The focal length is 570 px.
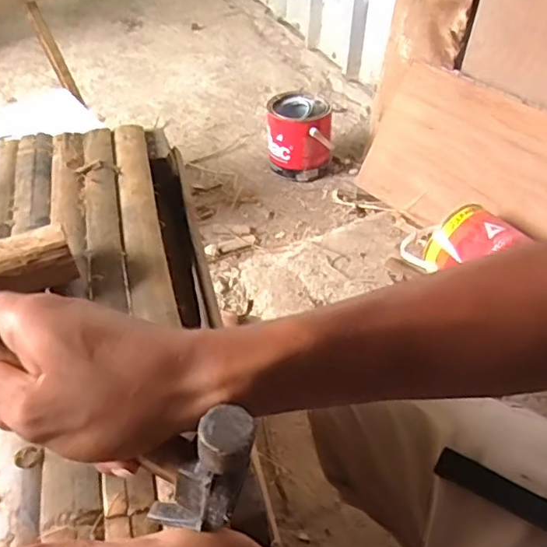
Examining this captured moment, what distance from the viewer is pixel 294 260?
1094 mm

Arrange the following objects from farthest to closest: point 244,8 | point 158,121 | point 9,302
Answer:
1. point 244,8
2. point 158,121
3. point 9,302

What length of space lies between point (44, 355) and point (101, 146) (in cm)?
33.4

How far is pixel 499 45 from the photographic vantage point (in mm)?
1027

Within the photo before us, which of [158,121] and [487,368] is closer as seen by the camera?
[487,368]

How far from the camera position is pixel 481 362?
280mm

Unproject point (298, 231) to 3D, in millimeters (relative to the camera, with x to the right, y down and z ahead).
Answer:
(52, -88, 1193)

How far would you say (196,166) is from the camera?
4.546ft

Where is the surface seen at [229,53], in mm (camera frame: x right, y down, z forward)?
(-138, -696, 1791)

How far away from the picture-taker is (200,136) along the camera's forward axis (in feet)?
4.821

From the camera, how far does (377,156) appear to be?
1208 mm

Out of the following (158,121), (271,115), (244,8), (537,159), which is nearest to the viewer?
(537,159)

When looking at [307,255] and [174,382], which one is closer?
[174,382]

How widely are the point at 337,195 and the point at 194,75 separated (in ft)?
2.264

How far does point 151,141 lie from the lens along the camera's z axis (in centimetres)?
54.9

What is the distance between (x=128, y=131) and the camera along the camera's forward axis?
21.49 inches

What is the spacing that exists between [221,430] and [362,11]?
1.570m

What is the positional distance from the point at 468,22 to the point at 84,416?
1.075 meters

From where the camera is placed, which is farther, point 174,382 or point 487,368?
point 487,368

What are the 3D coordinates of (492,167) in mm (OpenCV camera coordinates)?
(404, -196, 1041)

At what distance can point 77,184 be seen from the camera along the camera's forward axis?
485mm

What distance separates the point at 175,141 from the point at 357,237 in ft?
1.993

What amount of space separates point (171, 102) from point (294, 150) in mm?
482
